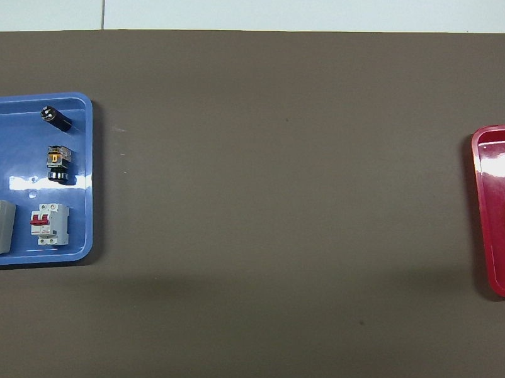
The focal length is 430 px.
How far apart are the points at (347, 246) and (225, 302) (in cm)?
26.3
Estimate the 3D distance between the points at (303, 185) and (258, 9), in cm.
38.9
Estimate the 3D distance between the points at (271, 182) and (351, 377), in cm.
40.8
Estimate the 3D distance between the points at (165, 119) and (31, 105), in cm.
26.3
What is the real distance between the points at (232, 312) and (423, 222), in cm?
41.5
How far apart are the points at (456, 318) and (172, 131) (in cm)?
67.5
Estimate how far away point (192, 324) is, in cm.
83.9
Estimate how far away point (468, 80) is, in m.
0.884
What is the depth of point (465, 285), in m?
0.842
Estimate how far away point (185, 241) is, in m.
0.851
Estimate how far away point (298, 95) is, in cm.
88.2
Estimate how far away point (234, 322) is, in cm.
83.8
